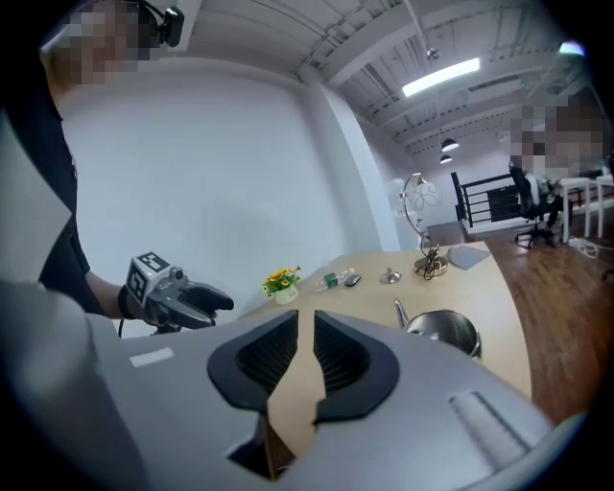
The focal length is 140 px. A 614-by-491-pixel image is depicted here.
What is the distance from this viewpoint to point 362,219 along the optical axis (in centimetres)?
127.8

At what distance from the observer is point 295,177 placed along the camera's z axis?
1051 mm

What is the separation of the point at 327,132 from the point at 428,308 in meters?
1.550

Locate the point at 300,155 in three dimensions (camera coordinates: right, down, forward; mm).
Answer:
(-59, -727, 1111)

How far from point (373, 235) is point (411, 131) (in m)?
4.307

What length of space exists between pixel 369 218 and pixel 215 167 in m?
1.233

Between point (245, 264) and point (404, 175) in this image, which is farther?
point (404, 175)

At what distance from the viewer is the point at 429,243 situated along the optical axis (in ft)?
1.639

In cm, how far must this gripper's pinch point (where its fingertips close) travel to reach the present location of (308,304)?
57.2

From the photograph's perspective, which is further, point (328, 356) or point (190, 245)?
point (190, 245)

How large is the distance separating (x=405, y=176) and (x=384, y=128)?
1.408 metres

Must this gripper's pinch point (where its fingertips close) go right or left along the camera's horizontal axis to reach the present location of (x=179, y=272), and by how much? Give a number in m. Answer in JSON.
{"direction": "left", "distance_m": 0.236}

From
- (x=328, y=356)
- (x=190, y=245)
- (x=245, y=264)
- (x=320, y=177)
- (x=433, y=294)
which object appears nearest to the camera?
(x=328, y=356)

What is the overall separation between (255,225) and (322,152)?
102.2cm

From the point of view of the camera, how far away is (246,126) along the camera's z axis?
32.61 inches

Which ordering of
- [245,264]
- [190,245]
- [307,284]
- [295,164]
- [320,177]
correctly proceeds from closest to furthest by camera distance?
1. [190,245]
2. [245,264]
3. [307,284]
4. [295,164]
5. [320,177]

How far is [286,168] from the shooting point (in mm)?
1006

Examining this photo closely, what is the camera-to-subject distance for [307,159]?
1154mm

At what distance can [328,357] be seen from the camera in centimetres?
8.4

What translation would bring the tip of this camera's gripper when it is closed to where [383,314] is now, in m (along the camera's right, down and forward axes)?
(0.246, 0.175, 0.296)

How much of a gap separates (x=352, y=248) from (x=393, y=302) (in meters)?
0.961

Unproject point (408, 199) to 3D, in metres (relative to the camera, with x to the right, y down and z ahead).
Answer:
(0.400, -0.169, 0.499)

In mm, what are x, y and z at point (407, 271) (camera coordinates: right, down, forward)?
(453, 135, 579)

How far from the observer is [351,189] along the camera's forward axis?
1258 millimetres

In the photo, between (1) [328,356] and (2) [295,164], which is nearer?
(1) [328,356]

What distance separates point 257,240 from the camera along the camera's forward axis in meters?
0.821

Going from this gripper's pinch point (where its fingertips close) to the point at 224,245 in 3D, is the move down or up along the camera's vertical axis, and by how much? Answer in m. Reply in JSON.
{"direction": "up", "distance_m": 0.039}
